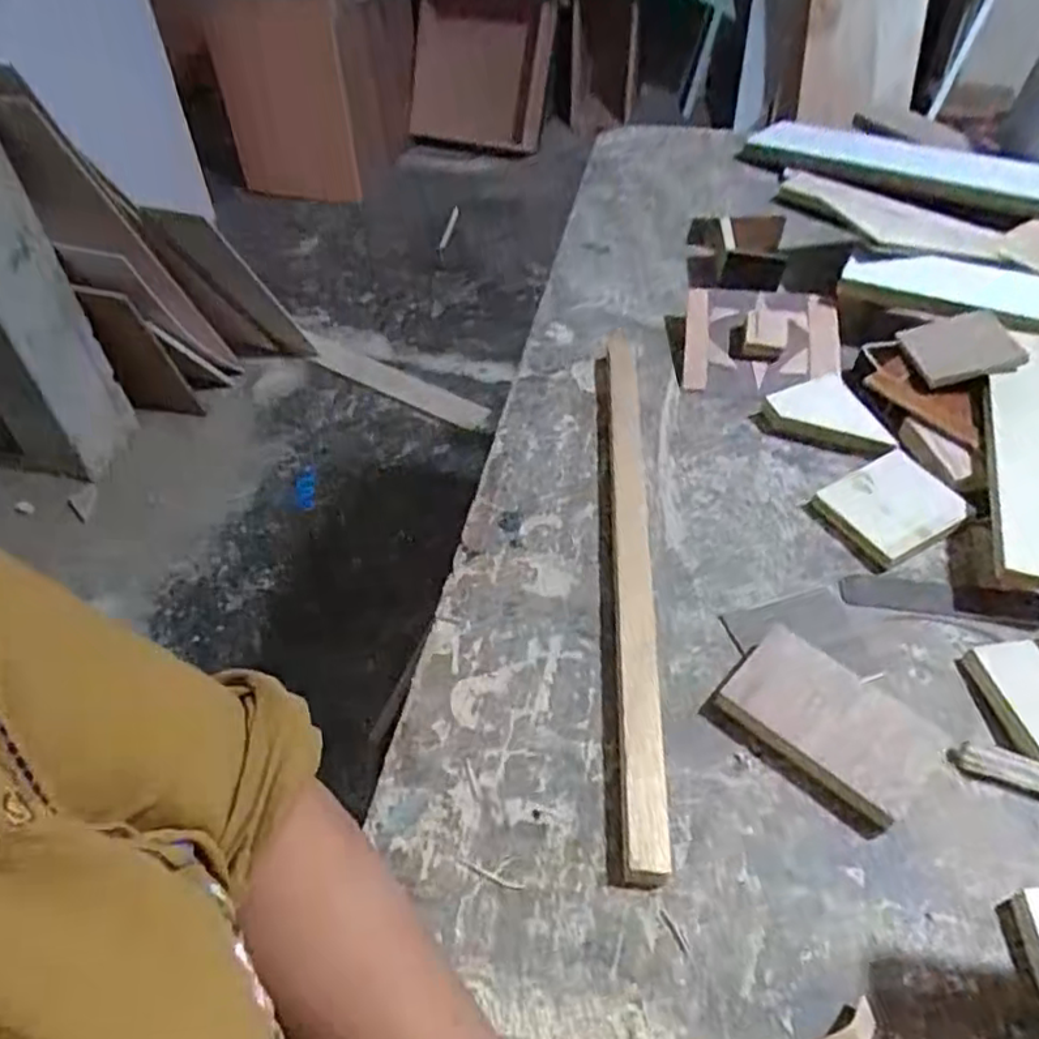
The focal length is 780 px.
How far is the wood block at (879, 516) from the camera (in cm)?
53.3
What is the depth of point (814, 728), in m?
0.424
